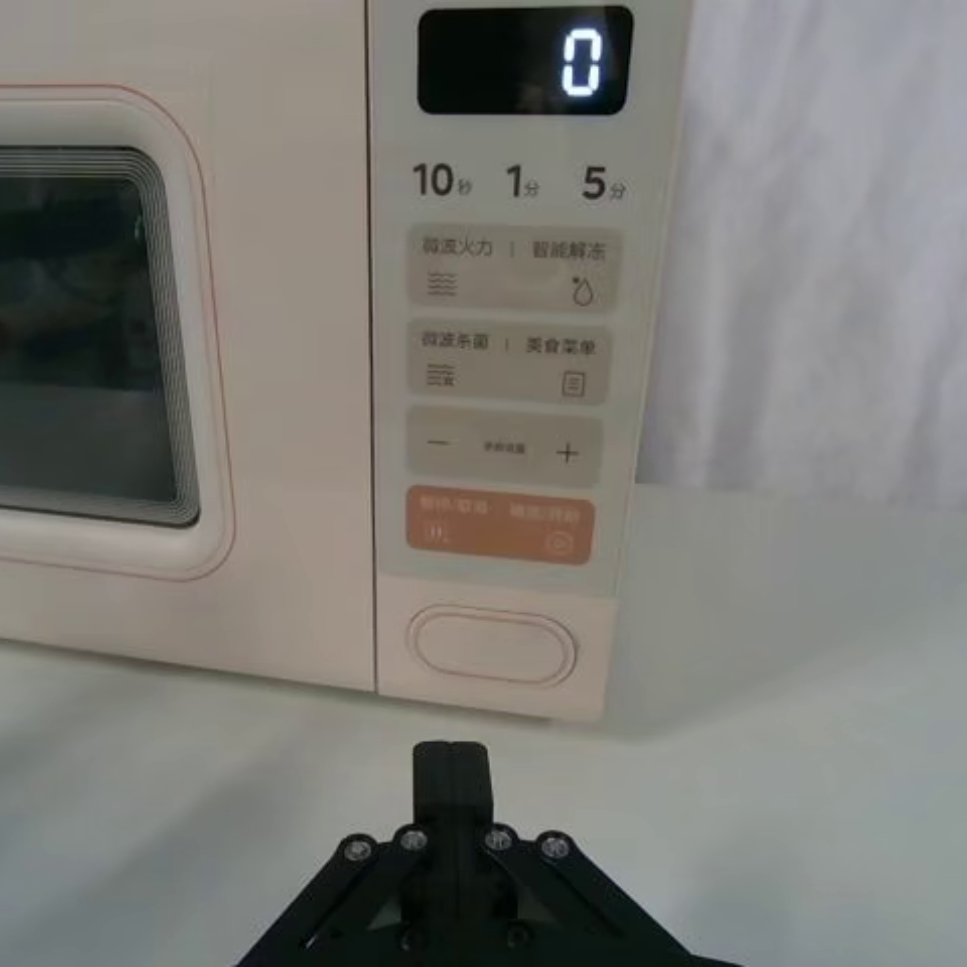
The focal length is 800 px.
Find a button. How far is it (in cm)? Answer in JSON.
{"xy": [472, 643], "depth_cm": 27.0}
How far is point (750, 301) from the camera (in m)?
0.51
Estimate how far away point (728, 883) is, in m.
0.23
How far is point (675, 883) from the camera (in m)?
0.24
